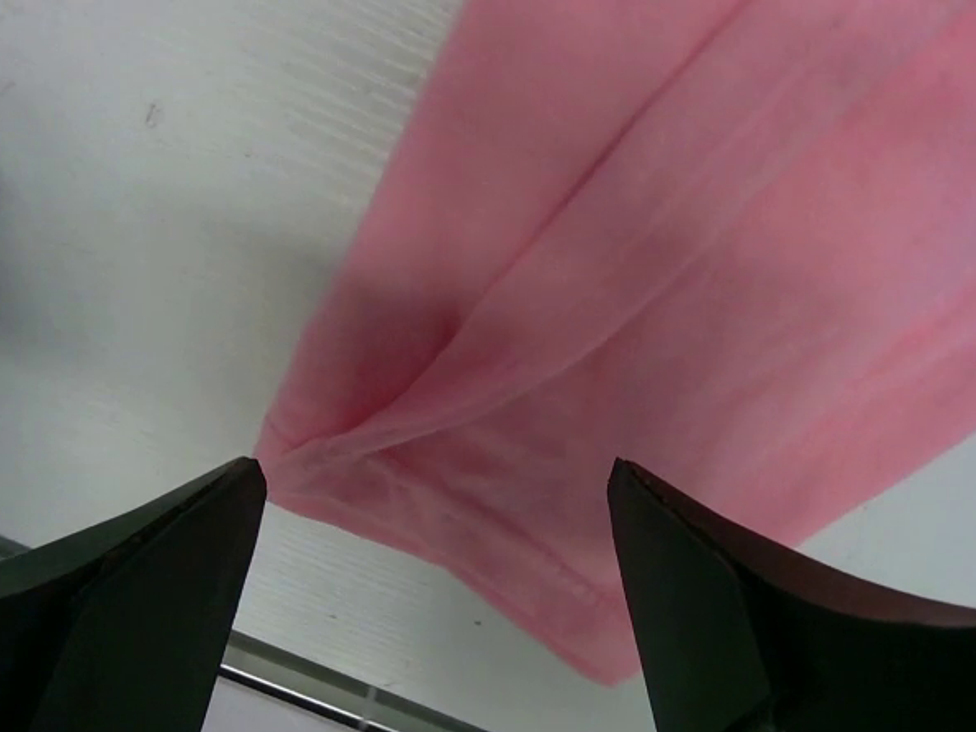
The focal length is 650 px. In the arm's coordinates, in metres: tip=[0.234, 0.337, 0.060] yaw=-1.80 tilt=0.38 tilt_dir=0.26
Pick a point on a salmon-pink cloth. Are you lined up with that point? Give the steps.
Salmon-pink cloth: pixel (672, 234)
Where the gripper would land: (469, 385)
Gap right in the picture ≈ 0.049 m
Gap up in the picture ≈ 0.047 m
Picture right, in the arm's axes = (cos(yaw), sin(yaw)) = (cos(-1.80), sin(-1.80)) = (-0.227, -0.974)
Picture up, in the arm's axes = (-sin(yaw), cos(yaw)) = (0.974, -0.227)
Move = gap right × picture right + gap up × picture up = 0.049 × (-0.227, -0.974) + 0.047 × (0.974, -0.227) = (0.035, -0.058) m
Target = tip + move = (0.234, 0.337) + (0.035, -0.058) = (0.269, 0.279) m
Distance to move = √(0.035² + (-0.058)²) = 0.068 m
Lined up (within 0.02 m)? 0.068 ≥ 0.02, so no
